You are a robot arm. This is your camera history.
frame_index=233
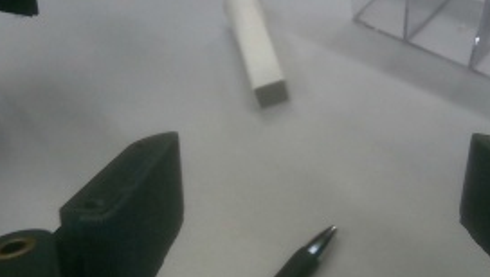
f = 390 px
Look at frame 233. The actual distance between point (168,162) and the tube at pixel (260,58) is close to 15 centimeters.
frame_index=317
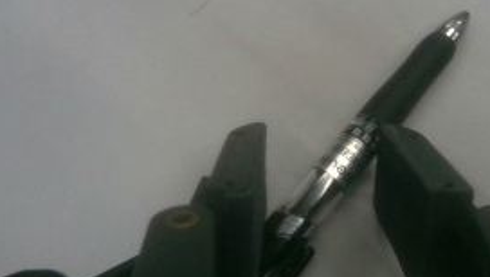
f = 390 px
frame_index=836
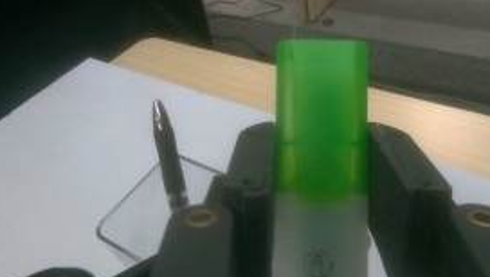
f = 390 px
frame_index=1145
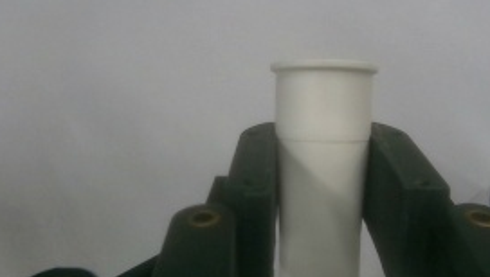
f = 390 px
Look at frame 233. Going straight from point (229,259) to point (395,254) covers 7 centimeters.
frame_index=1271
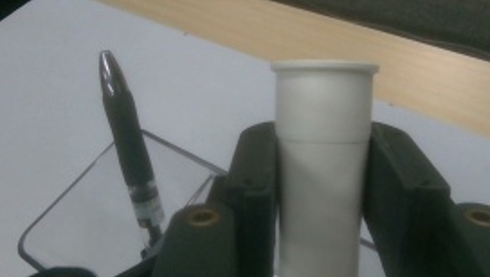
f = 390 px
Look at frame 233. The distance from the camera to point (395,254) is 16 centimeters.
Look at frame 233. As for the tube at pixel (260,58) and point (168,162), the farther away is the tube at pixel (260,58).
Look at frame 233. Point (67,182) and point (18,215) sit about 3 centimeters from each other.
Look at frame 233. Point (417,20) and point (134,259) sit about 20 centimeters from each other.
